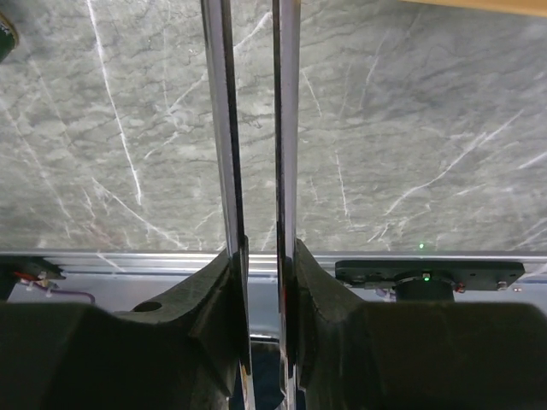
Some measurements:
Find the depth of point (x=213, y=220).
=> Close to 33.3 centimetres.
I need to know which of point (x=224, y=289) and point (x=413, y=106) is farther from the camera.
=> Point (x=413, y=106) is the more distant one.
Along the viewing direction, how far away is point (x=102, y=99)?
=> Point (x=102, y=99) sits about 20.8 centimetres away.
